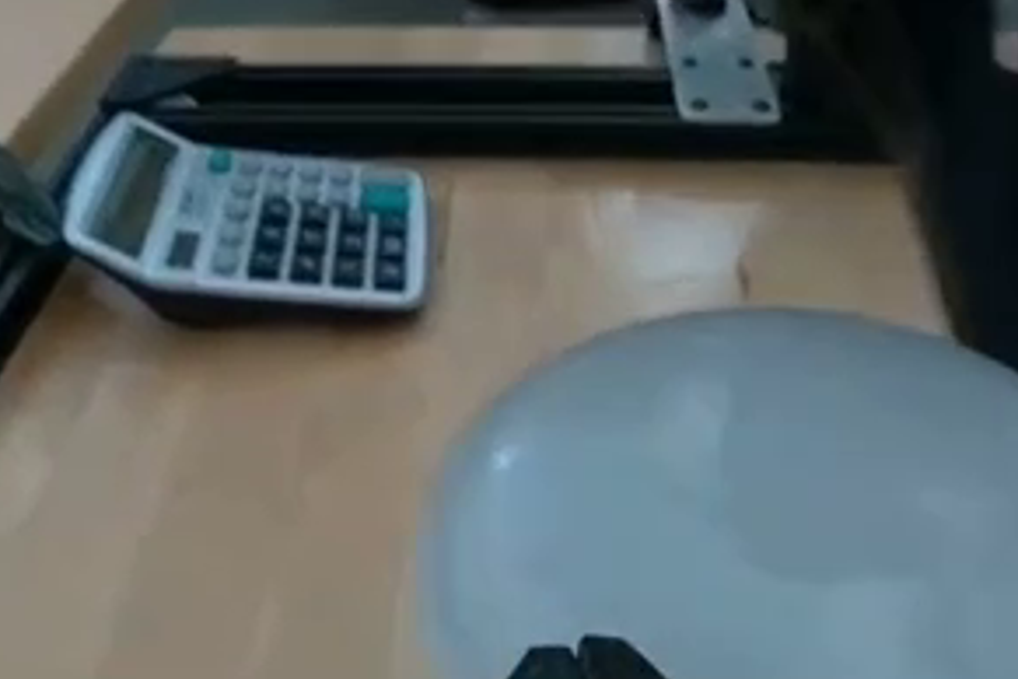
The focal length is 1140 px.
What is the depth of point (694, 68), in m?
0.59
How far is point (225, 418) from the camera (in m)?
0.41
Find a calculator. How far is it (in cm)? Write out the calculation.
Position in the image: (229, 229)
Opposite edges: (69, 198), (429, 271)
Size in pixels = sqrt((429 - 69)^2 + (271 - 198)^2) = 367 px
True size ≈ 14.5 cm
Distance from the camera = focal length * true size / size in pixels = 1140 * 14.5 / 367 = 45.0 cm
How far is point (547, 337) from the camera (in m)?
0.45
